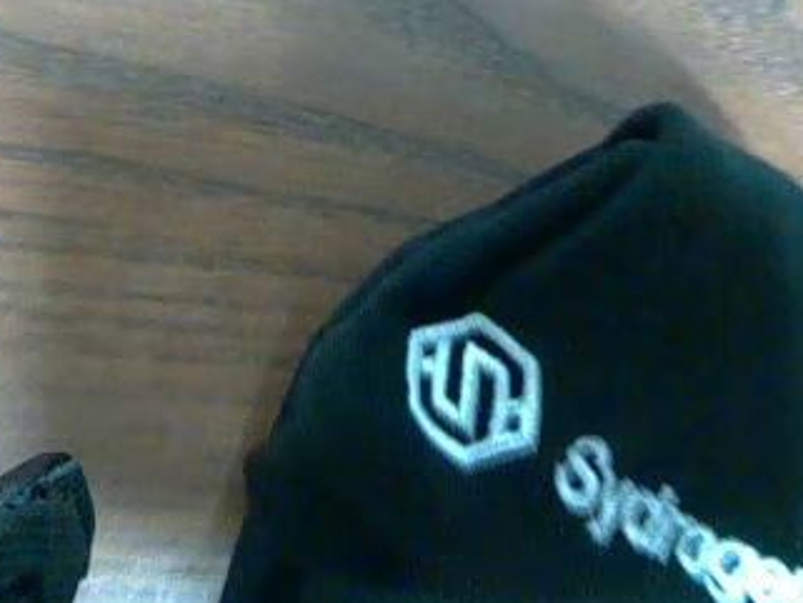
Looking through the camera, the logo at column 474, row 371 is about 12.7 centimeters away.
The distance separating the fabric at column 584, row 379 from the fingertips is 4.1 centimeters.
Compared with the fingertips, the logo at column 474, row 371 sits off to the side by 0.5 centimeters right.
